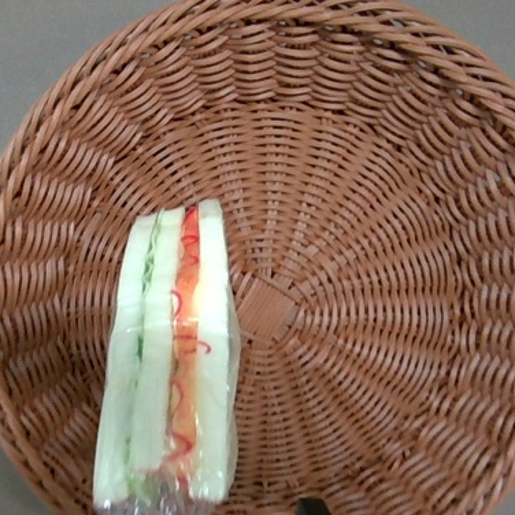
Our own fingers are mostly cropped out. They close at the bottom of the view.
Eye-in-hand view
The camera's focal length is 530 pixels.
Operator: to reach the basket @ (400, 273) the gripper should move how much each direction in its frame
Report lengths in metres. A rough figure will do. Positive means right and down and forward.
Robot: (+0.13, -0.07, +0.13)
